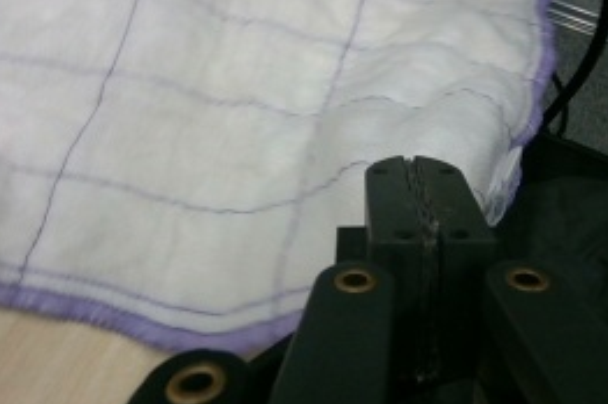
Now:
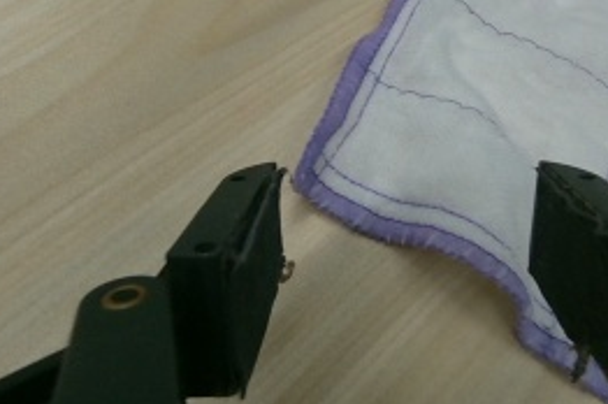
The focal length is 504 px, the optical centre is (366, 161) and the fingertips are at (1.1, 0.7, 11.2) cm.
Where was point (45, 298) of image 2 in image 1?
out of view
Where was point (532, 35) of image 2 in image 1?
[9, 51]
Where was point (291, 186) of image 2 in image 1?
out of view
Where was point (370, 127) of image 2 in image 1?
out of view
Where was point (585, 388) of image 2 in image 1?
[56, 316]
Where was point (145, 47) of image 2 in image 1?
out of view
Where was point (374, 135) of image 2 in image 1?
out of view
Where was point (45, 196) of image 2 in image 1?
out of view
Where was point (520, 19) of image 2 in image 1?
out of view
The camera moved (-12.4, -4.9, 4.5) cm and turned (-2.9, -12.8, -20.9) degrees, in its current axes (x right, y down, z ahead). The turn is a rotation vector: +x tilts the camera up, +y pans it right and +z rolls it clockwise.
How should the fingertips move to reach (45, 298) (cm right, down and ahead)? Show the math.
Same point in image 1: out of view, so can't triangulate
Depth ≈ 11.9 cm
Right of the camera = (x - centre x) · depth / focal length = (45 - 366) · 11.9 / 504 = -7.6 cm
Down from the camera = (y - centre y) · depth / focal length = (298 - 161) · 11.9 / 504 = 3.2 cm
From the fingertips = (right, down, depth) - fingertips = (-7.6, 3.2, 11.9) - (1.1, 0.7, 11.2) = (-8.7, 2.5, 0.7) cm
Is that point where the fingertips would close? no
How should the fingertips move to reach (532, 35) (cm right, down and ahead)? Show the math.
Same point in image 1: (9, 51)
Lens distortion: small
With the camera's turn undone = (9, 51) rotated by (2.9, 12.8, 20.9) degrees = (209, -53)
Shift in x = 209 - 532 = -323 px
Pixels from centre = 209 - 366 = -157 px
Depth = (focal length · move right - pixels from centre · move ahead) / shift = (504 · (-12.4) - (-157) · 4.5) / (-323) = (-6249.6 - (-706.5)) / (-323) = -5543.1 / (-323) = 17.2 cm
Right of the camera = (x - centre x) · depth / focal length = (532 - 366) · 17.2 / 504 = 5.7 cm
Down from the camera = (y - centre y) · depth / focal length = (35 - 161) · 17.2 / 504 = -4.3 cm
From the fingertips = (right, down, depth) - fingertips = (5.7, -4.3, 17.2) - (1.1, 0.7, 11.2) = (4.6, -5.0, 6.0) cm
Is that point where the fingertips would close? no
